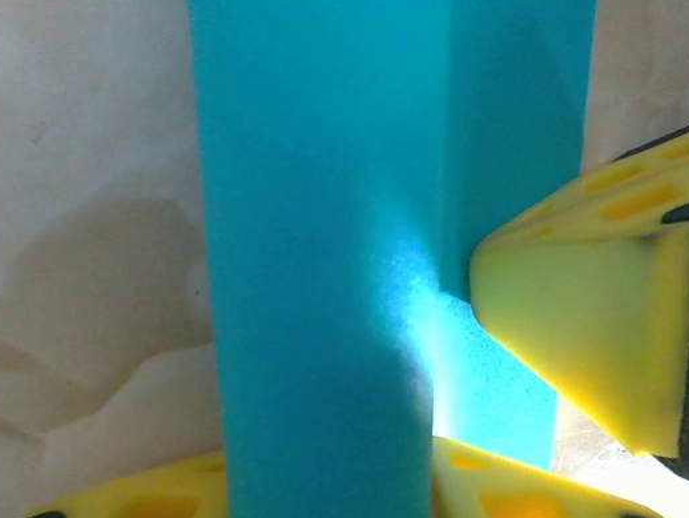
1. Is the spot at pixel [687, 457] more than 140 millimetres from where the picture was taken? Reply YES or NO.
NO.
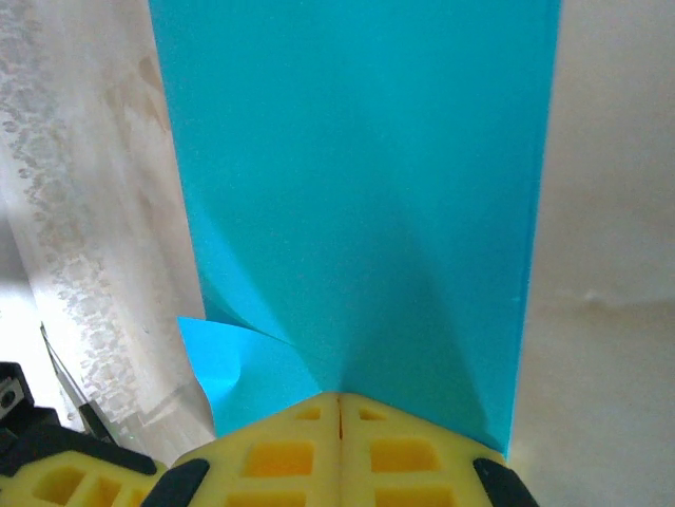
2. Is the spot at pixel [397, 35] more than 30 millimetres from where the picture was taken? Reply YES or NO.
YES.
